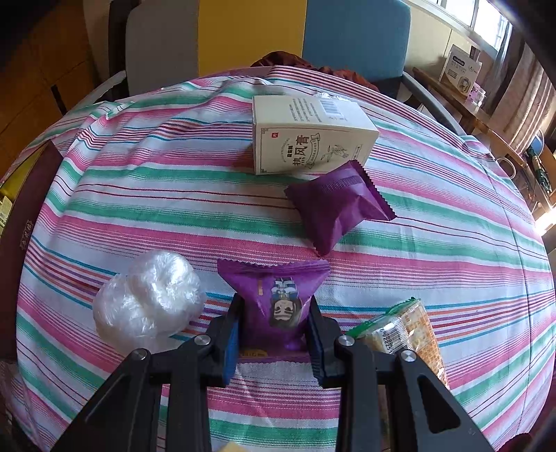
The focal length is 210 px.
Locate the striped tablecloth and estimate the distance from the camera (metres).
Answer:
(173, 194), 0.158 metres

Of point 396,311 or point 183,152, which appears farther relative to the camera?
point 183,152

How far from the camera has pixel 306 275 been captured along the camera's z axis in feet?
0.320

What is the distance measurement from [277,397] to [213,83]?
0.359 metres

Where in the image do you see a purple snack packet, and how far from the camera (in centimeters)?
(274,296), 9.5 centimeters

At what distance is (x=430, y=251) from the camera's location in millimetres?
147

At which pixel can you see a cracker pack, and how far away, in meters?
(406,330), 0.100 meters

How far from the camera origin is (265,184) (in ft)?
0.546

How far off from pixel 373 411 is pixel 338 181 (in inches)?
5.06

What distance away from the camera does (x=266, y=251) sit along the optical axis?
0.462ft

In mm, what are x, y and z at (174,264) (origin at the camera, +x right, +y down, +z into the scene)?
(-50, 11, 100)

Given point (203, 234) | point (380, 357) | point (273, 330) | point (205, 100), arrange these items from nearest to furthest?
point (380, 357) → point (273, 330) → point (203, 234) → point (205, 100)

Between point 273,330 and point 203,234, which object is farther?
point 203,234

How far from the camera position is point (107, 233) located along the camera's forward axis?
5.37 inches

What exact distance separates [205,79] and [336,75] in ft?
0.823

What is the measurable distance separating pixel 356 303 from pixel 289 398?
0.237 feet

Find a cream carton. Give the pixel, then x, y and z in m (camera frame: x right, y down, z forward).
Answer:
(309, 136), at (0.026, -0.077, 0.140)

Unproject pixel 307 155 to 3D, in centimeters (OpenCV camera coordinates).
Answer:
(2.7, -6.8, 15.6)

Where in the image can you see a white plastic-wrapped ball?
(149, 296)

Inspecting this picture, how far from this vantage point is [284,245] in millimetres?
143

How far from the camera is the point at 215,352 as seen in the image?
74 millimetres

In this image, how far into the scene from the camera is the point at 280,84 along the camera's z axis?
225 mm
